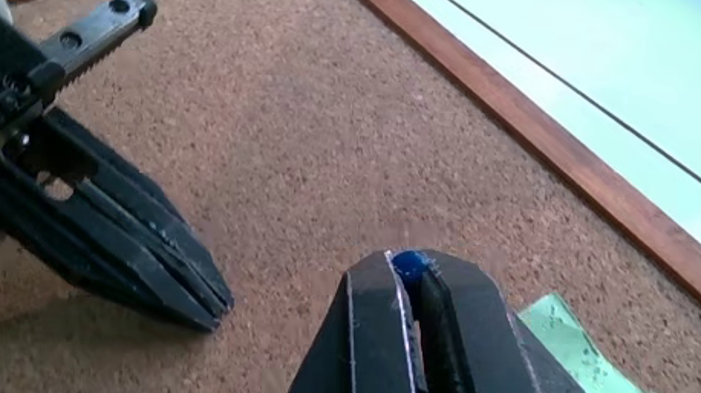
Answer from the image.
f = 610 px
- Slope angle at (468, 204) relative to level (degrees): 5
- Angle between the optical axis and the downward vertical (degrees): 36
